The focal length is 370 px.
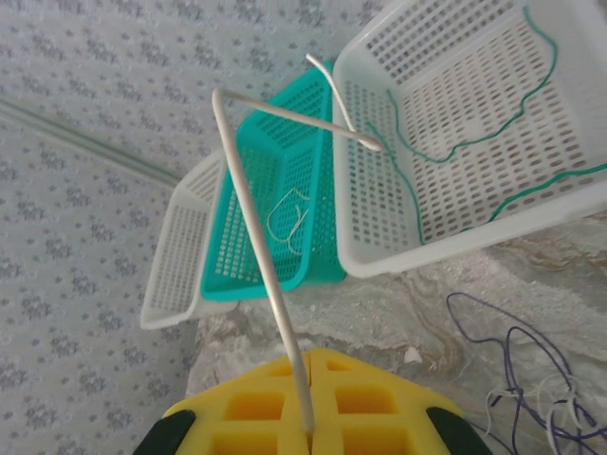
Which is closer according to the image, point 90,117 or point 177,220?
point 90,117

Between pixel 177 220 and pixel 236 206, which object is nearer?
pixel 236 206

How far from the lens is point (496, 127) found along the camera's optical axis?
41.1cm

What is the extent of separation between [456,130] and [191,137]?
1.785 ft

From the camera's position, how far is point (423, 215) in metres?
0.445

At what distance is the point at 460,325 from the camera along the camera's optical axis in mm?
375

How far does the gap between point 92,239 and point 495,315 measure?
29.54 inches

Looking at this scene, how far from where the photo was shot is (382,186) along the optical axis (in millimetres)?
455

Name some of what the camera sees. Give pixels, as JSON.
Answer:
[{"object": "pale cable", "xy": [256, 237]}]

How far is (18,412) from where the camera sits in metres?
0.612

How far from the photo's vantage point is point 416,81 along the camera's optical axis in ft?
1.726

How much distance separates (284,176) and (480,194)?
1.322ft

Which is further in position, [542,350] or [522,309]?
[522,309]

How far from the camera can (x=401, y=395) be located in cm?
6.7

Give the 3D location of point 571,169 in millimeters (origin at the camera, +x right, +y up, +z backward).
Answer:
(247, 54, -339)

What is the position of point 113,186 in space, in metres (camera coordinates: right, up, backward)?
(-0.428, 0.093, -0.824)

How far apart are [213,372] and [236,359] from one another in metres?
0.076

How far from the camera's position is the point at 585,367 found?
28.9 cm
